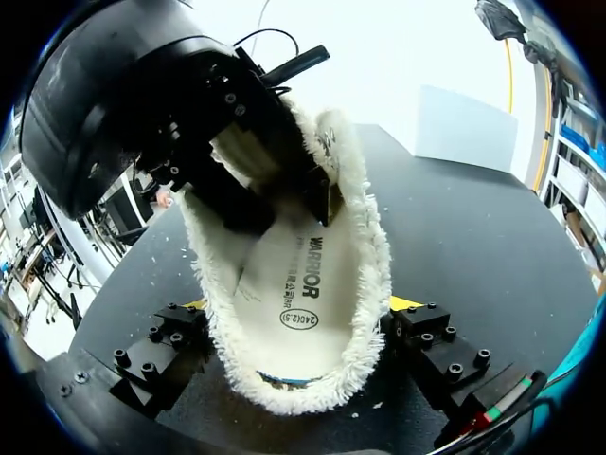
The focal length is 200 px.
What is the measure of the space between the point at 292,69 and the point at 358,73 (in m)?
0.797

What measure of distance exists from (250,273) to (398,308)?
0.080 metres

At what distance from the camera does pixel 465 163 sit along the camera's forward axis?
29.4 cm

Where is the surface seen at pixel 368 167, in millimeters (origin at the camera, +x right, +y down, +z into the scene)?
(96, -86, 279)

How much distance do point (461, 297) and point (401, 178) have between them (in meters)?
0.185

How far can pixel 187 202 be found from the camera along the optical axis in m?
0.101

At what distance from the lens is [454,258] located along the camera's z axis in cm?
12.7

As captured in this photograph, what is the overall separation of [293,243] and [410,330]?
0.084 m

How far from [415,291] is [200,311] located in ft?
0.410

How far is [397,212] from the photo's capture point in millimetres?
184

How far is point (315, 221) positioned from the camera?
132 millimetres

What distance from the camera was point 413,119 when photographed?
29.6 cm

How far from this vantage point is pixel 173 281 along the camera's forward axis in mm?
135

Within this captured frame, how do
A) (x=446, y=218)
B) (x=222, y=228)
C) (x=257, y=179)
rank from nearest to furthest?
(x=222, y=228) → (x=257, y=179) → (x=446, y=218)

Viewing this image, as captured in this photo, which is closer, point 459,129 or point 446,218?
point 446,218

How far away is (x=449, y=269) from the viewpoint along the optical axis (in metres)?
0.120

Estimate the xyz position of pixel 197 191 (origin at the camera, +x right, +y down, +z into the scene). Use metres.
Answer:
(-0.060, -0.019, 0.101)

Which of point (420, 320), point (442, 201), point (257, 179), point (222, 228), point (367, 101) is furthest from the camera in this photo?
point (367, 101)

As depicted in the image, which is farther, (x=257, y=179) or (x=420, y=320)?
(x=257, y=179)

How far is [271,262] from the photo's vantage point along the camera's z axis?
115 mm

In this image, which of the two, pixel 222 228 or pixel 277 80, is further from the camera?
pixel 222 228

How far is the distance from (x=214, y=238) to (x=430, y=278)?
0.144 m

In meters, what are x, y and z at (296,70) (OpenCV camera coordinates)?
(-0.003, -0.073, 0.074)
